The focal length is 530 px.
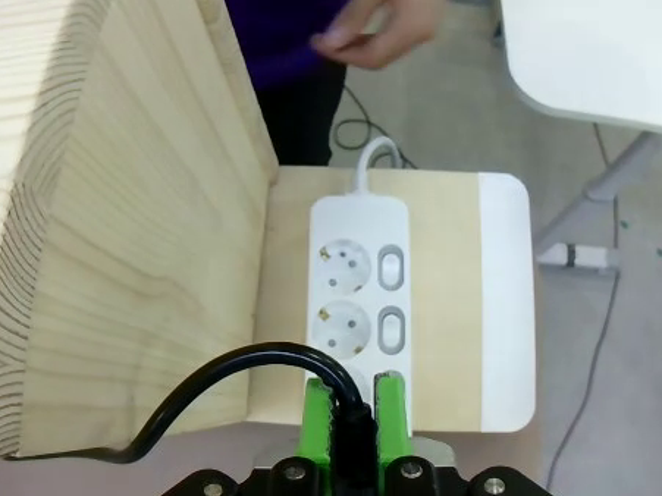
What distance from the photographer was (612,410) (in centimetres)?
120.2

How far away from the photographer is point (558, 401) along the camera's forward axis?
122.2 cm

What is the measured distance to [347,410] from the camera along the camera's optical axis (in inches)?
5.27

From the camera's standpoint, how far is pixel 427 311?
15.02 inches

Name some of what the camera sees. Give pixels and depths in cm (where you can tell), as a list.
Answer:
- cable [275, 352]
- wooden shelf [62, 166]: 12.5 cm
- white power strip [357, 272]: 35.2 cm

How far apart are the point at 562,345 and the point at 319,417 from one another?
1.30 metres

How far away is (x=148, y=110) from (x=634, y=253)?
1.47 meters

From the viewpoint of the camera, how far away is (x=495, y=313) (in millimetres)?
377

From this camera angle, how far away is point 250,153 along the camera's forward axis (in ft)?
1.09

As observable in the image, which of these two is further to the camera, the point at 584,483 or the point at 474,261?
the point at 584,483

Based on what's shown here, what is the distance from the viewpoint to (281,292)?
1.285 ft

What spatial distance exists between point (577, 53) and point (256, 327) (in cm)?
44.1

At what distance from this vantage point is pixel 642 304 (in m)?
1.28

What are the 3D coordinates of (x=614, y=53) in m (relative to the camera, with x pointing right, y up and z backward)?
(0.316, 0.221, -0.510)

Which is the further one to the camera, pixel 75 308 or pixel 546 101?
pixel 546 101

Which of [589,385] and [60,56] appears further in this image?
[589,385]

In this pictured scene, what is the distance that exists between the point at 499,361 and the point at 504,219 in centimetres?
11.0

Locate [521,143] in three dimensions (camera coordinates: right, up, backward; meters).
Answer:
(0.537, 0.299, -1.416)
